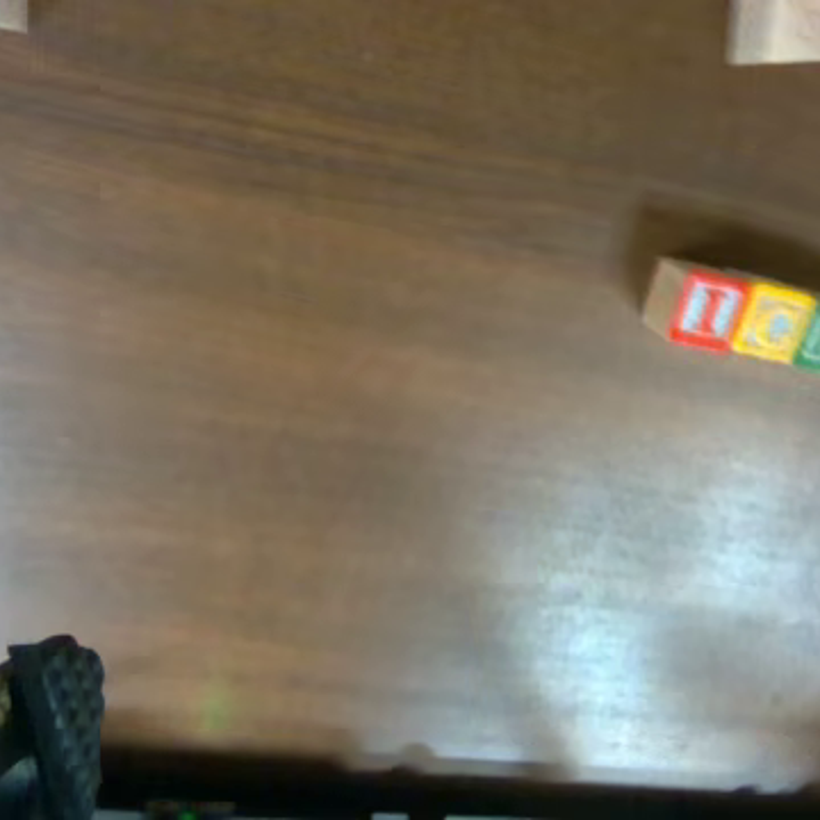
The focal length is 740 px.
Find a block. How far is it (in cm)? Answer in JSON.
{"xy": [780, 306], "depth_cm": 31.2}
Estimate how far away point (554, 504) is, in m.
0.371
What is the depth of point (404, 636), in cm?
39.1
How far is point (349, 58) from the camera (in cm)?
27.5
